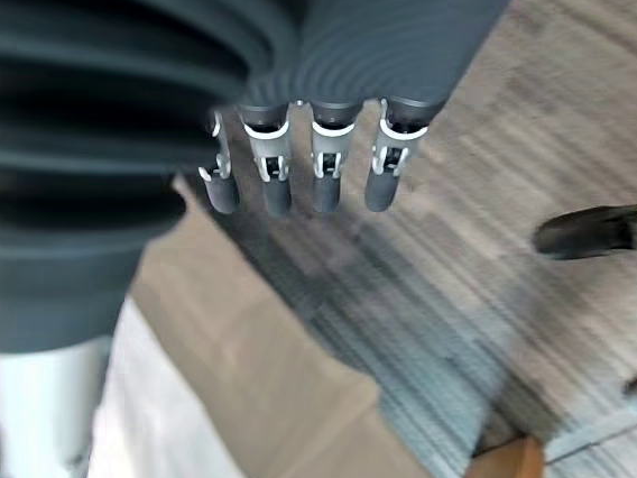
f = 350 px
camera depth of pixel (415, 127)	11.7 cm
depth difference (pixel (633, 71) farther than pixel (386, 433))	18.4 cm
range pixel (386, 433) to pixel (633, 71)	61.6 cm
